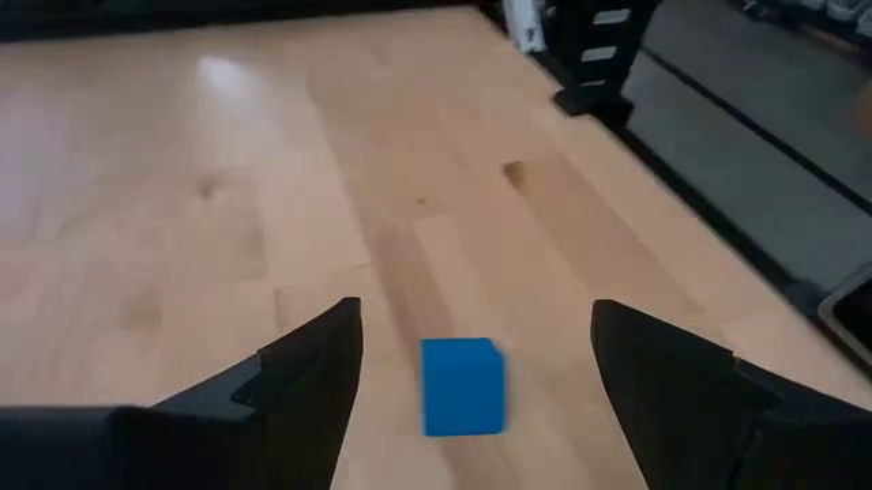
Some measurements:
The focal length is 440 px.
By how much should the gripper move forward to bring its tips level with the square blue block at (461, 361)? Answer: 46 mm
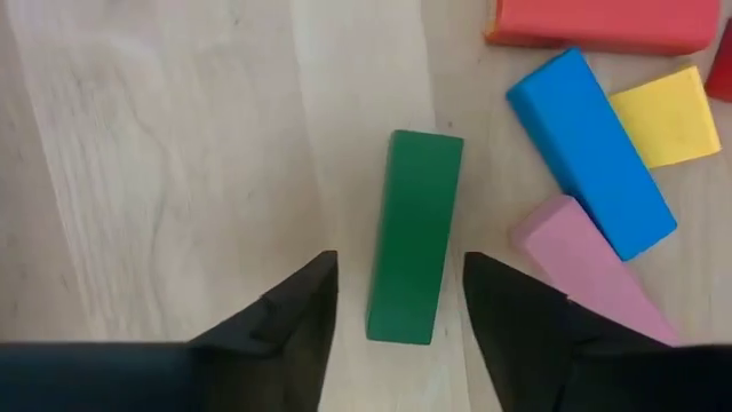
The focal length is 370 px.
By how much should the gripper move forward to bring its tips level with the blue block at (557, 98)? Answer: 32 mm
